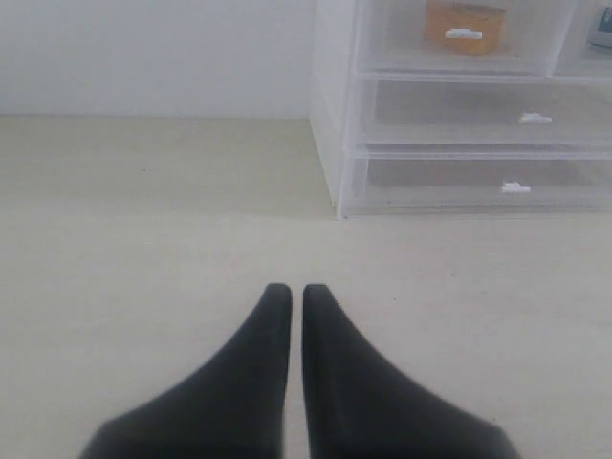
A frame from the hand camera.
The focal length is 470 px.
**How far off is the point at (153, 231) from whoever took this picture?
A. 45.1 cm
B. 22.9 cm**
A

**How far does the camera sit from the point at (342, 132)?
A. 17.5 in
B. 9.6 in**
A

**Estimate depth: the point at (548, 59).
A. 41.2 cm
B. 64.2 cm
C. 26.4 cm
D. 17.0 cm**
A

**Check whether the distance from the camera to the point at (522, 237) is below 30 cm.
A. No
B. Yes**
A

